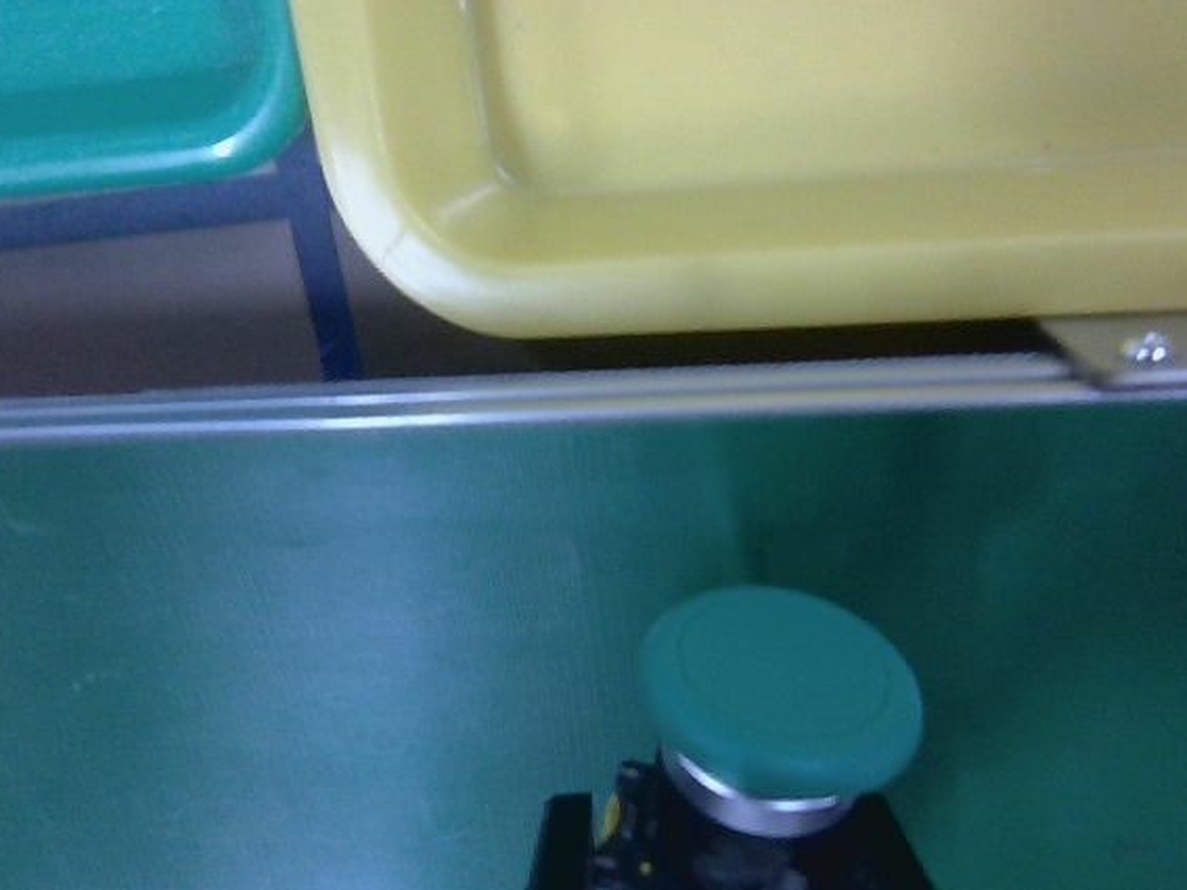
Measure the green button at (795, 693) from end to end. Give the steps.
Real size ≈ 3.9 cm
Endpoints: (645, 693), (917, 693)
Size in pixels = 917 - 645 = 272 px
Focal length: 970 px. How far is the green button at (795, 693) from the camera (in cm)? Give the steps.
Depth = focal length · real size / size in pixels = 970 · 3.9 / 272 = 13.9 cm
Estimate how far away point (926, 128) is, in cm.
19.1
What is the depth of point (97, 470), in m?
0.17
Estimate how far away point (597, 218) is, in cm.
19.7
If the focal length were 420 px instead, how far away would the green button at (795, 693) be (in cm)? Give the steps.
Depth = focal length · real size / size in pixels = 420 · 3.9 / 272 = 6.0 cm
